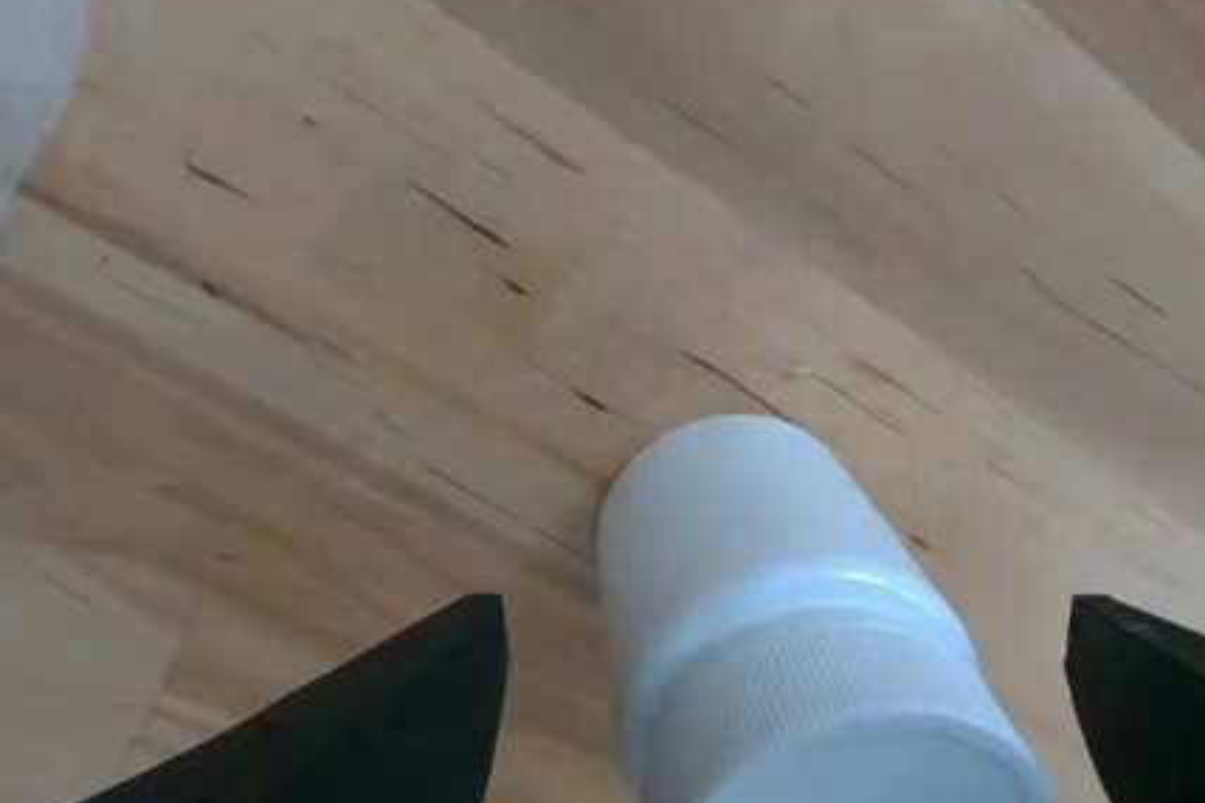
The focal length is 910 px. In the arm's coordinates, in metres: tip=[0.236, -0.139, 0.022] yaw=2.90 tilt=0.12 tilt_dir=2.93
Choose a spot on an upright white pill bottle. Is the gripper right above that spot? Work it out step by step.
Upright white pill bottle: pixel (803, 702)
Spot straight below the gripper: (803, 623)
Offset right in the image ≈ -0.007 m
Offset up in the image ≈ 0.013 m (measured in the arm's xy plane; from this camera angle, the point appears below the landing spot)
Image right, in the arm's axes = (cos(yaw), sin(yaw)) = (cos(2.90), sin(2.90)) = (-0.971, 0.239)
Image up, in the arm's axes = (-sin(yaw), cos(yaw)) = (-0.239, -0.971)
Move = offset right × image right + offset up × image up = -0.007 × (-0.971, 0.239) + 0.013 × (-0.239, -0.971) = (0.004, -0.014) m
Goal = tip + move = (0.236, -0.139) + (0.004, -0.014) = (0.240, -0.153) m
Distance to move = √(0.004² + (-0.014)²) = 0.015 m
Lined up (within 0.02 m)? 0.015 < 0.02, so yes
